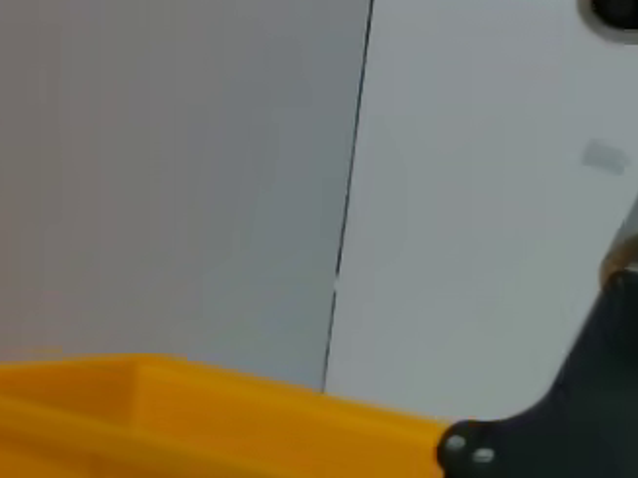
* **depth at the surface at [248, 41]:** 800 mm
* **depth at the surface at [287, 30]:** 844 mm
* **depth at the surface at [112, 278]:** 703 mm
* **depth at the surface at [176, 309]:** 764 mm
